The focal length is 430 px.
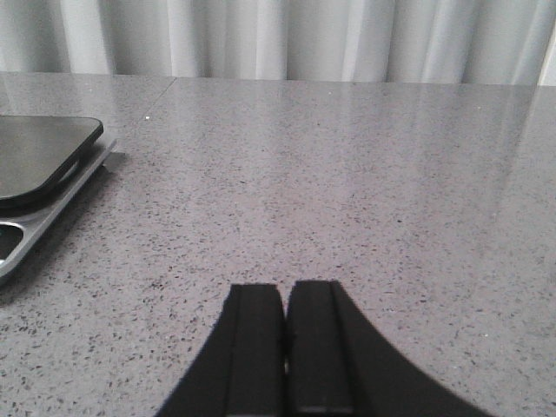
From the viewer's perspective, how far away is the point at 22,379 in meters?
0.185

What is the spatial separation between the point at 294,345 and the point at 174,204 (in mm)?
249

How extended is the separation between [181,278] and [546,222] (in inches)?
10.23

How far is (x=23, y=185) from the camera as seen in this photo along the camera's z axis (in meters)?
0.265

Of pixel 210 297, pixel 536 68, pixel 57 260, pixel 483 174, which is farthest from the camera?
pixel 536 68

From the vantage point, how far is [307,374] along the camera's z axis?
3.02 inches

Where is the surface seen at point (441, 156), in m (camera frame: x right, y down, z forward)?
(0.161, -0.040, 0.416)

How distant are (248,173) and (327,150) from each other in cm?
9.5

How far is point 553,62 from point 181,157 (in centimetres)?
61.3

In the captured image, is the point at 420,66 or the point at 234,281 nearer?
the point at 234,281

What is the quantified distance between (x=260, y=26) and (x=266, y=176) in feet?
1.197

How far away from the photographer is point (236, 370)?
0.076 m

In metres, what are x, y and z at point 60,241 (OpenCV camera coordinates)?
(-0.136, 0.027, 0.273)

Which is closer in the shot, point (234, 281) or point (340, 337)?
point (340, 337)

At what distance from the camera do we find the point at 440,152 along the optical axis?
1.400ft

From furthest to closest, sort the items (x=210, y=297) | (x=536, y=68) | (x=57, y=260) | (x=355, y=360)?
(x=536, y=68) > (x=57, y=260) > (x=210, y=297) > (x=355, y=360)

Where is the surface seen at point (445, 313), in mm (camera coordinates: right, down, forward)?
(90, 61, 228)

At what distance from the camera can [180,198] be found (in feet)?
1.073

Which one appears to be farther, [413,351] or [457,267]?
[457,267]

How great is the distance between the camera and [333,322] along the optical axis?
0.091 meters

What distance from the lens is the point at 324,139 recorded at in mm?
449

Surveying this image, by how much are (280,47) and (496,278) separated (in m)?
0.502

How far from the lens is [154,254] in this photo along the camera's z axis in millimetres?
264
